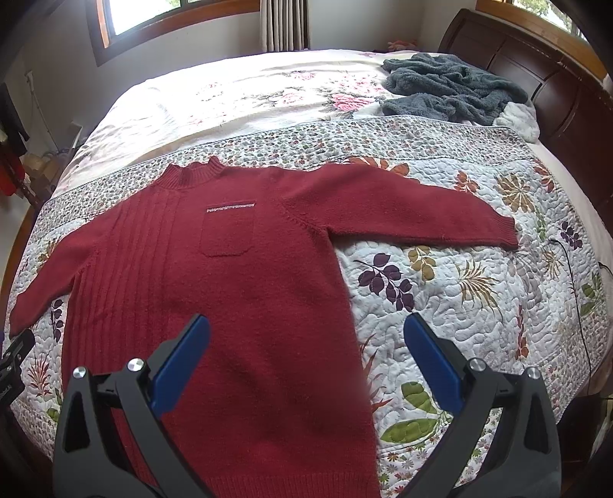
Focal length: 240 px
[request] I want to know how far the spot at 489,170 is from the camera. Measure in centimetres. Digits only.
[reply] 43.1
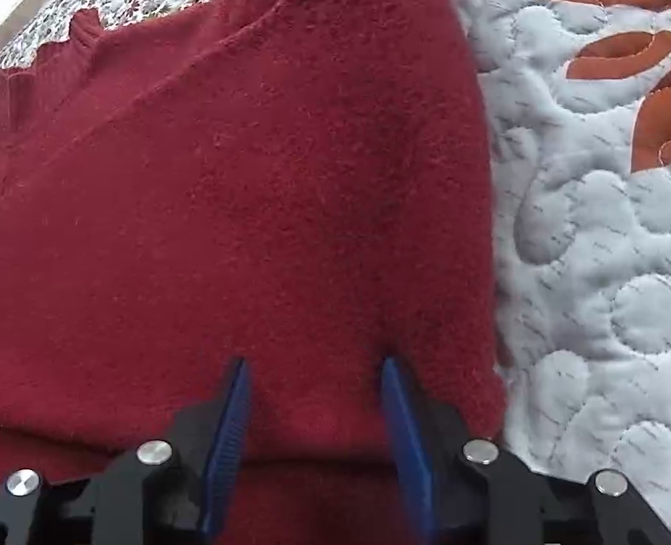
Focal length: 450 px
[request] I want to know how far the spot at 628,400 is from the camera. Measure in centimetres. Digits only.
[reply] 8.6
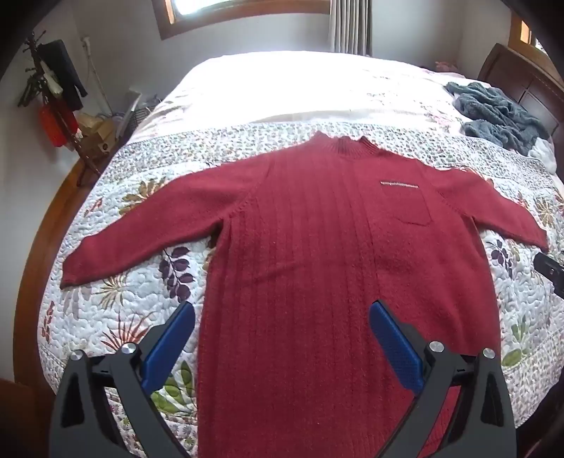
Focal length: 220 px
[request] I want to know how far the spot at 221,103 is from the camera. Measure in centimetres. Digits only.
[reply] 62.3
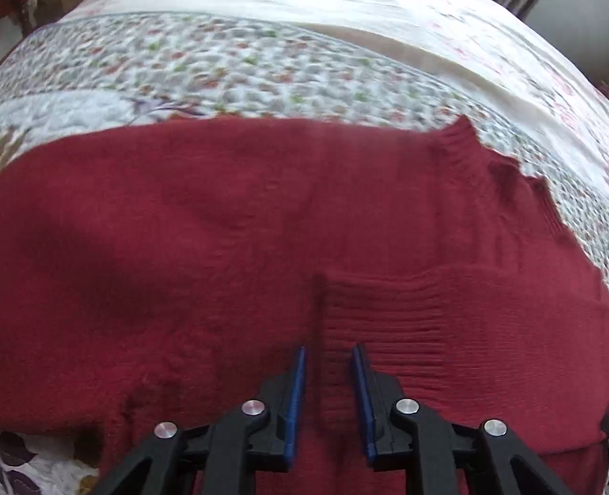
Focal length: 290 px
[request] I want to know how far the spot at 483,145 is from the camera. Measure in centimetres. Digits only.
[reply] 21.4
